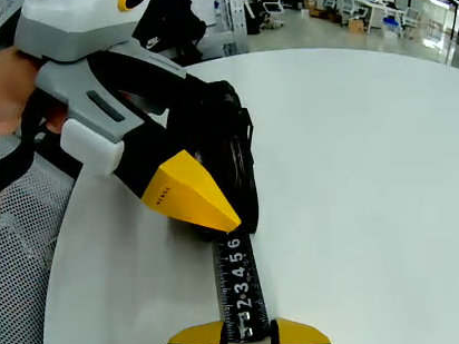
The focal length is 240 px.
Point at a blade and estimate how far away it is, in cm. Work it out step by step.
Position in the image: (237, 288)
Endpoints: (220, 291), (260, 284)
Size in the image = √((260 − 220)² + (291 − 284)²) = 41 px
Physical size ≈ 2.1 cm
Depth = focal length × physical size ÷ size in the image = 240 × 2.1 ÷ 41 = 12.3 cm
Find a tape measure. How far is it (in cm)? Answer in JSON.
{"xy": [231, 143], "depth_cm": 13.8}
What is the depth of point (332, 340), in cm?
11.3
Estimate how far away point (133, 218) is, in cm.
18.0
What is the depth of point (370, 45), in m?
2.389
